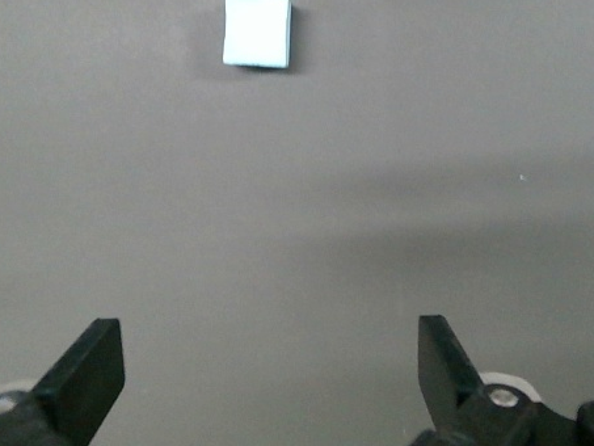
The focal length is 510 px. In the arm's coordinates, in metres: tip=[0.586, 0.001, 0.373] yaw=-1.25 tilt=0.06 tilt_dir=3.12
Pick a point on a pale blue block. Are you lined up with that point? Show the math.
Pale blue block: at (257, 17)
Going straight down, the gripper lands at: (301, 166)
Error right in the picture: about -0.036 m
Error up in the picture: about 0.146 m
Picture right, in the arm's axes = (cos(yaw), sin(yaw)) = (cos(-1.25), sin(-1.25)) = (0.315, -0.949)
Picture up, in the arm's axes = (-sin(yaw), cos(yaw)) = (0.949, 0.315)
Move = error right * picture right + error up * picture up = -0.036 * (0.315, -0.949) + 0.146 * (0.949, 0.315) = (0.127, 0.080) m
Target = tip + move = (0.586, 0.001) + (0.127, 0.080) = (0.713, 0.081) m
Length of the move = sqrt(0.127^2 + 0.080^2) = 0.150 m
Lined up (within 0.02 m)? 0.150 >= 0.02, so no
